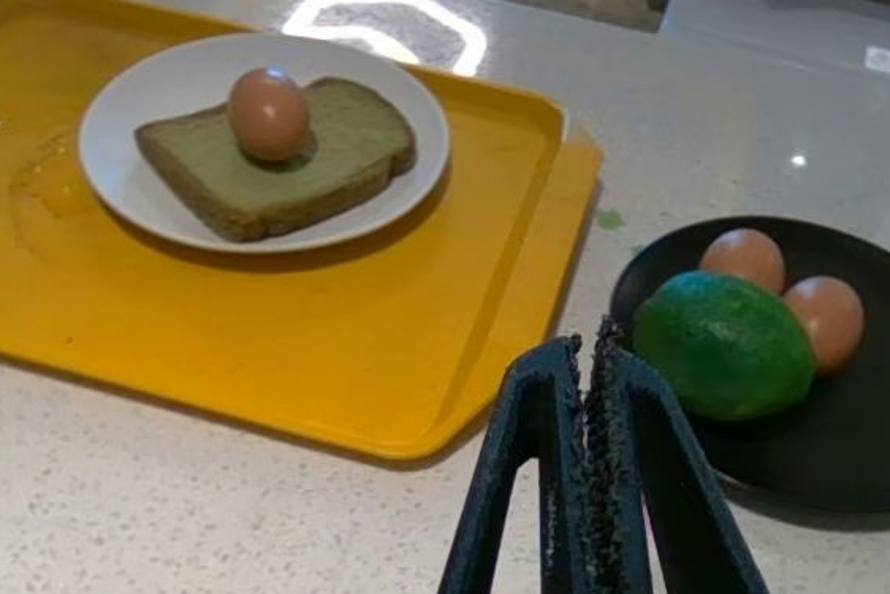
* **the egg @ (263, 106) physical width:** 4.4 centimetres
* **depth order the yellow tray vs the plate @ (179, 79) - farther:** the plate
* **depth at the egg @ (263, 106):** 53.0 centimetres
